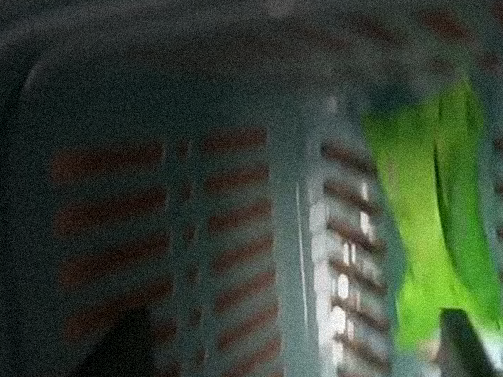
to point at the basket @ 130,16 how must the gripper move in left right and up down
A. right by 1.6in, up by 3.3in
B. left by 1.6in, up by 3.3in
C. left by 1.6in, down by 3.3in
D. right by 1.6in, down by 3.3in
B.
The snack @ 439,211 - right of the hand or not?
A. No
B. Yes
B.
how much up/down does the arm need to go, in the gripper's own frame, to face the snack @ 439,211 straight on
up by 0.4in
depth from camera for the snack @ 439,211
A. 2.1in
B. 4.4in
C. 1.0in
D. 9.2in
D.
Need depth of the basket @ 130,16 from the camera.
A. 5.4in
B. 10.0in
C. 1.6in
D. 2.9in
A.
